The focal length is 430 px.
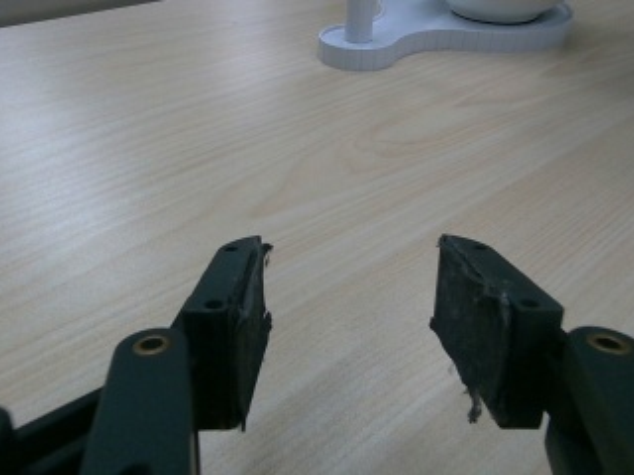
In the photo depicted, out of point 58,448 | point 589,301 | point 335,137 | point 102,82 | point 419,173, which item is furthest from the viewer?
point 102,82

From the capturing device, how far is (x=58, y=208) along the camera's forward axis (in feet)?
0.620

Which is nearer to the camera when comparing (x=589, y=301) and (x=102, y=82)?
(x=589, y=301)

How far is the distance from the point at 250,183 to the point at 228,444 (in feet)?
0.398

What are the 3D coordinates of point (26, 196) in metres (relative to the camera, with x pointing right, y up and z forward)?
(-0.132, 0.019, 0.195)

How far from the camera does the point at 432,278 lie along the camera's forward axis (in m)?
0.162

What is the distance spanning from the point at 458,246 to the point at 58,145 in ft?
0.725

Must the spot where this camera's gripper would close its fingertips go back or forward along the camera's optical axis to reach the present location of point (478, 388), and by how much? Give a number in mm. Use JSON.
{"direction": "back", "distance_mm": 33}

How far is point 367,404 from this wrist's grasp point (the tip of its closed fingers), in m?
0.044

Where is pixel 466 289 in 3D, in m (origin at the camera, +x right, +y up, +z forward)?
(0.030, -0.010, 0.085)

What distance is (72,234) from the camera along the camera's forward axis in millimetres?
177

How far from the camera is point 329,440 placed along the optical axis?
0.387ft

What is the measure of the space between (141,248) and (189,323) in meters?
0.112

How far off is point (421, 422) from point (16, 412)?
11.3 cm

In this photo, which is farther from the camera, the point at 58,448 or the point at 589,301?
the point at 589,301

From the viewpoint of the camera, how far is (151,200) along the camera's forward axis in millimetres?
194

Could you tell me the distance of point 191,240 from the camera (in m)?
0.176

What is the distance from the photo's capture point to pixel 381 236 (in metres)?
0.179

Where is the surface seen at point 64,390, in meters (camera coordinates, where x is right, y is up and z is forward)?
(-0.075, -0.046, 0.127)

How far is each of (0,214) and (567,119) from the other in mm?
301

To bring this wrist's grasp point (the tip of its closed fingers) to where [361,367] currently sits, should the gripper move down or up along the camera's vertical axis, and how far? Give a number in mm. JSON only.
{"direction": "down", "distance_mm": 33}

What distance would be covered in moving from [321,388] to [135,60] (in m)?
0.290

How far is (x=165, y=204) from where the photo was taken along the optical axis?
0.630 ft

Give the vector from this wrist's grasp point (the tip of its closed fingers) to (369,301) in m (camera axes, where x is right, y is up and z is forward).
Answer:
(0.009, -0.016, 0.040)

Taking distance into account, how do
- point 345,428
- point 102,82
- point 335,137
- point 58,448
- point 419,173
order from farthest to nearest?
1. point 102,82
2. point 335,137
3. point 419,173
4. point 345,428
5. point 58,448

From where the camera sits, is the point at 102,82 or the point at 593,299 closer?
the point at 593,299

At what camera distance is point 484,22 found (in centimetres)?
34.1
